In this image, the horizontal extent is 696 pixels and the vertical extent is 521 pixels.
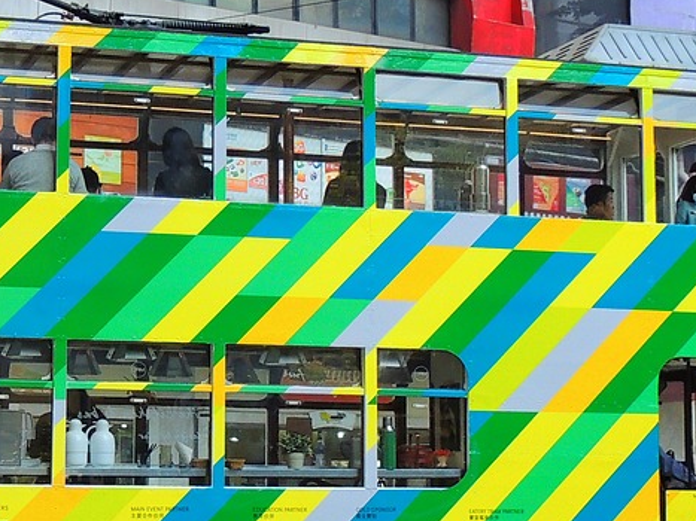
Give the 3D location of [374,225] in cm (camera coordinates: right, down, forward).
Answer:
(16, -21, 1057)

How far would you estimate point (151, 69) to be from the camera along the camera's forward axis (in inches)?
401

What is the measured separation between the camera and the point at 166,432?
1002 centimetres

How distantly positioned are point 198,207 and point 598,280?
8.61 ft

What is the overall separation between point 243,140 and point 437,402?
199 centimetres

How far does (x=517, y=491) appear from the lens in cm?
1074

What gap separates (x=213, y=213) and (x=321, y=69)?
111 cm

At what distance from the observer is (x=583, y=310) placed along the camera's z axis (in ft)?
36.2

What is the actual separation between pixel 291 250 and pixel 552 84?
2.04m

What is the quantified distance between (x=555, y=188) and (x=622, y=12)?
75.0ft

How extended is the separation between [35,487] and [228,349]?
4.56 feet

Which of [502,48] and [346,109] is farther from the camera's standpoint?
[502,48]

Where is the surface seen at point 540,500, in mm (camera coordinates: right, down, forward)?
(1175, 1483, 10796)

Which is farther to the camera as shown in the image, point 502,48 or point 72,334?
point 502,48

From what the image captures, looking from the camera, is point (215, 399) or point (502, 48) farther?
point (502, 48)

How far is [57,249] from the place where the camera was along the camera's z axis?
9.88 meters

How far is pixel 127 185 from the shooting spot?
33.5ft

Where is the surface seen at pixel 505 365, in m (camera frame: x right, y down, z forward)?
(0.96, 0.65, 10.79)

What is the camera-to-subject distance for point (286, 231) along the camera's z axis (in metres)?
10.4

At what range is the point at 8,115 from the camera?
9.96 meters

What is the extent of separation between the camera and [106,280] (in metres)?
9.94
